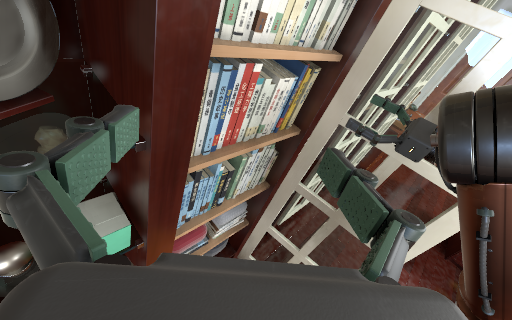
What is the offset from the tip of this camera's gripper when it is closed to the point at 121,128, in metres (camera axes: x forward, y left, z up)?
(-0.042, 0.063, 0.005)

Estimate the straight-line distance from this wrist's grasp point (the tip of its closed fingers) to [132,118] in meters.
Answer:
0.071

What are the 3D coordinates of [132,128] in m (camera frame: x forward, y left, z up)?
(0.145, 0.079, 0.020)

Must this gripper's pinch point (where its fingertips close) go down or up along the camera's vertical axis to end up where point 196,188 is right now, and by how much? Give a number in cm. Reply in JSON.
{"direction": "down", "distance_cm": 9.9}

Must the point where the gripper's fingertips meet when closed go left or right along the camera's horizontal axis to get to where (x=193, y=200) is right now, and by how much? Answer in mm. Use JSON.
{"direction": "left", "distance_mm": 186}

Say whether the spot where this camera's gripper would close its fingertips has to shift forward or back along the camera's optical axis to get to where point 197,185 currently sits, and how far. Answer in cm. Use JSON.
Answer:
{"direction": "forward", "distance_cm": 50.4}

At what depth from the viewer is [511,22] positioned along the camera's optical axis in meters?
0.473

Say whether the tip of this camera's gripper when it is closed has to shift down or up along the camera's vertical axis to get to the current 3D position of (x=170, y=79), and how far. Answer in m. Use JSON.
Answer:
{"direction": "up", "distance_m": 0.103}

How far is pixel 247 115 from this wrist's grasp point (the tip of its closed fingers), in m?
0.457

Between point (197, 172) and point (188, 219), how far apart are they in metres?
0.245

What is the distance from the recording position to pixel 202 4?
0.931 feet

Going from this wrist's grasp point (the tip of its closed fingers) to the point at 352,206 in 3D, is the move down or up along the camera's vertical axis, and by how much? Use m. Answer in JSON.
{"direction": "down", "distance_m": 0.041}

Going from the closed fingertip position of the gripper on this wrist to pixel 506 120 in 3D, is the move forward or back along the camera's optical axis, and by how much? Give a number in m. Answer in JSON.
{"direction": "forward", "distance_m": 0.027}

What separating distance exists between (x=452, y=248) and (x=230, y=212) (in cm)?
263.6

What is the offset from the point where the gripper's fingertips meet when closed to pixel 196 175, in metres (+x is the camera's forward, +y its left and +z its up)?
(0.466, 0.154, -0.056)

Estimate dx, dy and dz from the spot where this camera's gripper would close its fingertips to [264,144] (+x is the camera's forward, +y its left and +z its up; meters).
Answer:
(0.557, -0.041, 0.038)

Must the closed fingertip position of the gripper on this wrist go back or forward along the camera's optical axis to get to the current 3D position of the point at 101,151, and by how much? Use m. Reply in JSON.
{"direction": "back", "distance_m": 0.058}

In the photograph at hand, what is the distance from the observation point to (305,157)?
34.83 inches

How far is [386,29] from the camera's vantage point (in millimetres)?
594
